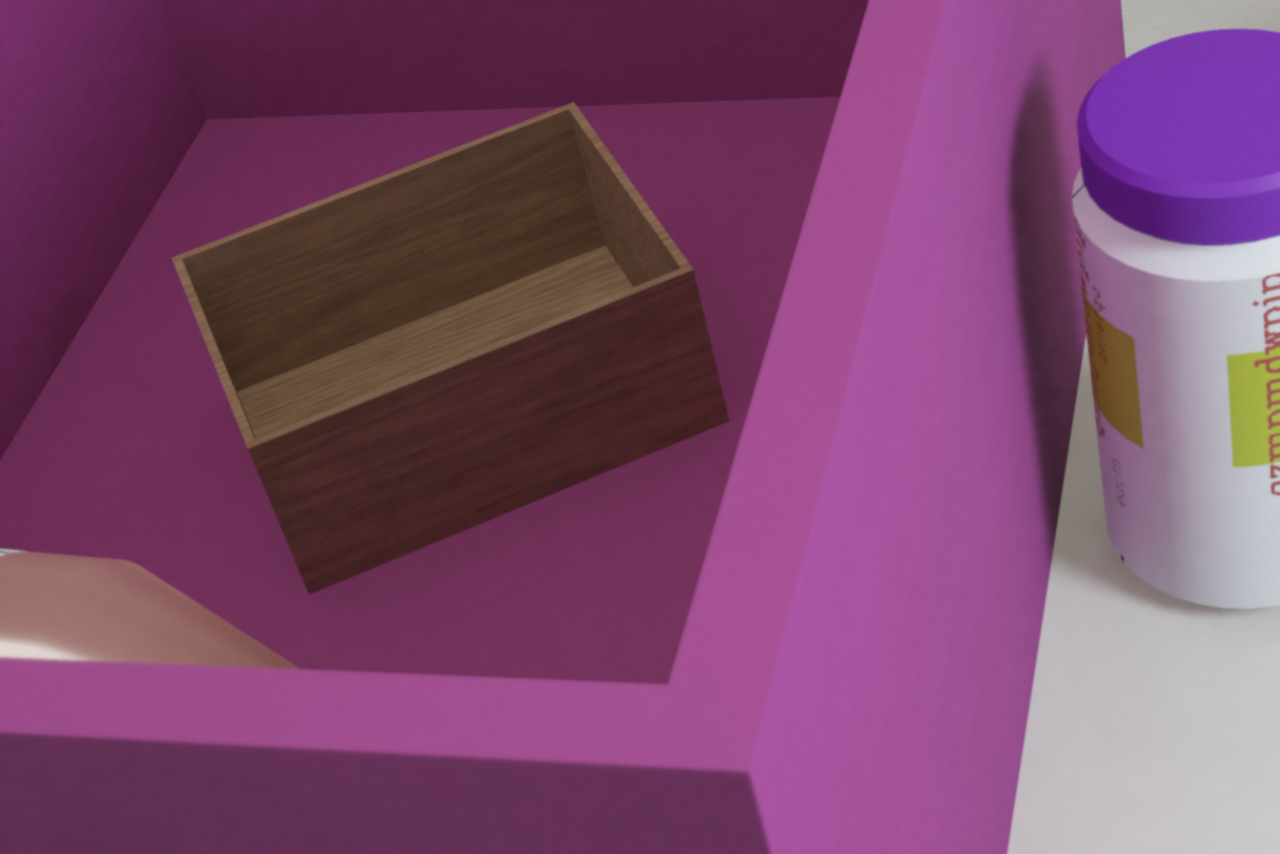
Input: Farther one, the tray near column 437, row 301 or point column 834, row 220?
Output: Of the tray near column 437, row 301 and point column 834, row 220, the one sitting further away is the tray near column 437, row 301.
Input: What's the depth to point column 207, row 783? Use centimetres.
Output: The camera's distance to point column 207, row 783 comes out to 32.4 cm.
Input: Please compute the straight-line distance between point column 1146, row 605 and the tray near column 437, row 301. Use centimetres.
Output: A string stretched from point column 1146, row 605 to the tray near column 437, row 301 would measure 22.0 cm.
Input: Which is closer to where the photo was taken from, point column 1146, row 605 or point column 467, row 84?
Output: Comparing point column 1146, row 605 with point column 467, row 84, the nearer to the camera is point column 1146, row 605.
